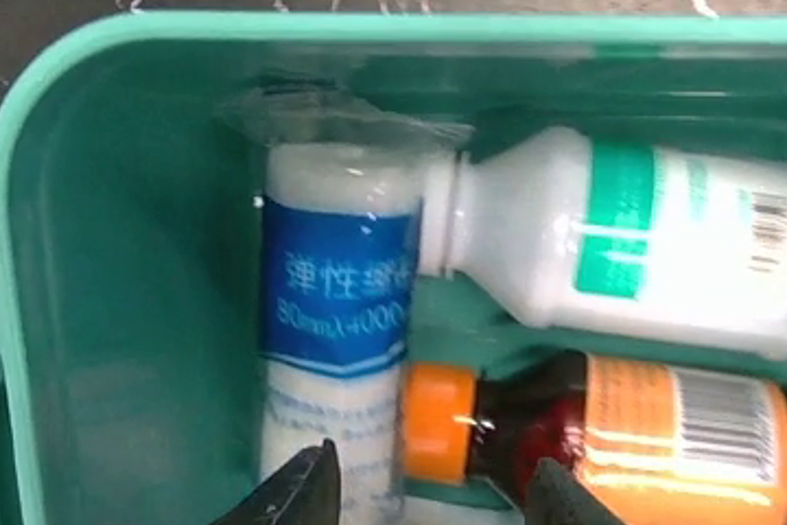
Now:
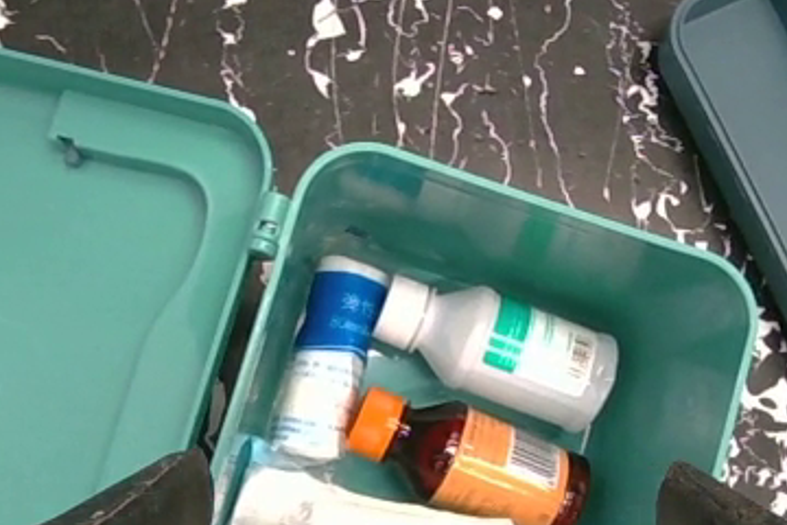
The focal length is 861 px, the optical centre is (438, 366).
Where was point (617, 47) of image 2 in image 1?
out of view
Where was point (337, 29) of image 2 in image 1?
out of view
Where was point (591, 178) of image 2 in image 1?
out of view
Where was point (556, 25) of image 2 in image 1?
out of view
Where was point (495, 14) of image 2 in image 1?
out of view
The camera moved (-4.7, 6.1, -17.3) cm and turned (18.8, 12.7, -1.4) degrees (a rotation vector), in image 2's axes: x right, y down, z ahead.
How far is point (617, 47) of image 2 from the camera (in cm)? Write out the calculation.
Match in image 1: out of view, so can't triangulate
Estimated depth ≈ 41.6 cm
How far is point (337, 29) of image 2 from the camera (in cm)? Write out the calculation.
Match in image 1: out of view, so can't triangulate
Estimated depth ≈ 39.5 cm
